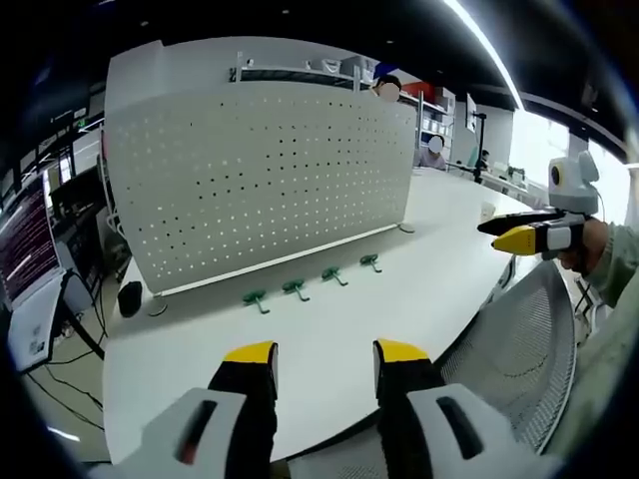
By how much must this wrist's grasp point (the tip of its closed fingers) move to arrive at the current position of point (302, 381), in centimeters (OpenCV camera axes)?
(-2.5, 12.7, 10.5)

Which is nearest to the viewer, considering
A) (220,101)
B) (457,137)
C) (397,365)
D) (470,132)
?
(397,365)

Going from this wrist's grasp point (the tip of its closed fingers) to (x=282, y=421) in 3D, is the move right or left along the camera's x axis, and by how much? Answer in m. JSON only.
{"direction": "left", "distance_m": 0.045}

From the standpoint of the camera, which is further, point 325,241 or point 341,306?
point 325,241

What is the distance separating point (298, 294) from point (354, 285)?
10.9cm

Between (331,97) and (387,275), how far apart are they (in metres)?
0.381

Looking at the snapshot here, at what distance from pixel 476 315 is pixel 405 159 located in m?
0.438

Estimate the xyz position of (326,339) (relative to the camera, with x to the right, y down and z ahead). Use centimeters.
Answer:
(0.6, 14.2, 29.1)

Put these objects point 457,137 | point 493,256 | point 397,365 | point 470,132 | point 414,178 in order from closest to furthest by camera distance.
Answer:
point 397,365, point 493,256, point 414,178, point 470,132, point 457,137

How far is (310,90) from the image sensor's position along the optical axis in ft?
1.033

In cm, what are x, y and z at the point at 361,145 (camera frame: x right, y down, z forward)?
(8.7, -22.1, 43.2)

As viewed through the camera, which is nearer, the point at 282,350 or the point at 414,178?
the point at 282,350

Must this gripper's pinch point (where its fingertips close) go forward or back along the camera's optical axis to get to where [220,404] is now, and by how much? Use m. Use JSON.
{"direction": "back", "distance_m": 0.078}

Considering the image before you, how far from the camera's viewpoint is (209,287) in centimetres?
37.4

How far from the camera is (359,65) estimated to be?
2.071 meters

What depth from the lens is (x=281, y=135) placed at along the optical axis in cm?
33.4

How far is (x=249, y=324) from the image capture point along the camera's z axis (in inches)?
12.10

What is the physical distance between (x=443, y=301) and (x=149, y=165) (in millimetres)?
573

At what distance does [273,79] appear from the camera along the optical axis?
2042 millimetres

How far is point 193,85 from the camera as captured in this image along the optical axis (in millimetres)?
1644

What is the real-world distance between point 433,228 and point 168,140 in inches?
29.00

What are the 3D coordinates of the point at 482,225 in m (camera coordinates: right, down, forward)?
(0.209, -0.025, 0.218)

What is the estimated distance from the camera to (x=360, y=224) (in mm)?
542

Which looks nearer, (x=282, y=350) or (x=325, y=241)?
(x=282, y=350)

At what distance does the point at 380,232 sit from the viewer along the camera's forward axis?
595mm

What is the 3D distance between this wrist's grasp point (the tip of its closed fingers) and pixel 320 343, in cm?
18.6

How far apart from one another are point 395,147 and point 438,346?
0.468 m
